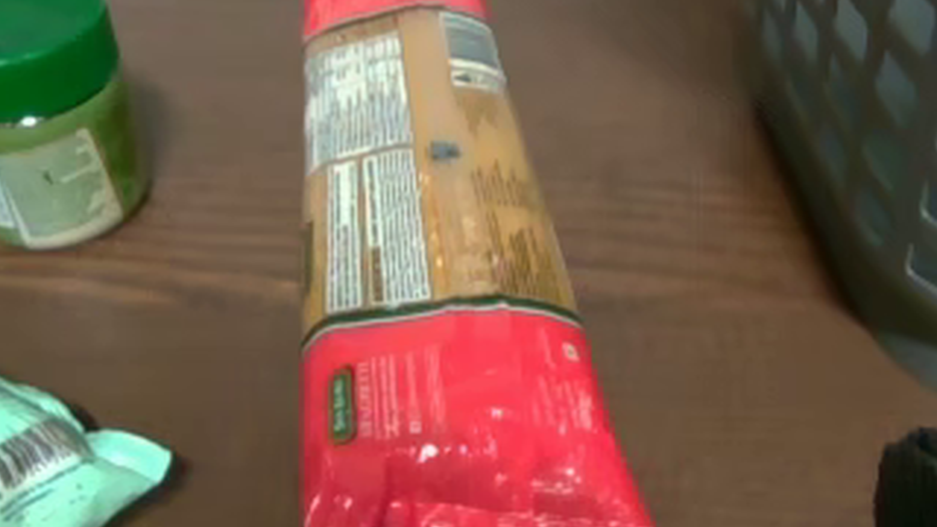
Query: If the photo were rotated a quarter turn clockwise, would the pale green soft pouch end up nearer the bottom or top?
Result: top
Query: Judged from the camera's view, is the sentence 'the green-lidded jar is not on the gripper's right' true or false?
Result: true
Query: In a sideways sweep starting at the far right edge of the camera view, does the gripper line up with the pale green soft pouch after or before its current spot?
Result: after
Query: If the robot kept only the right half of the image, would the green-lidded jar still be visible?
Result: no
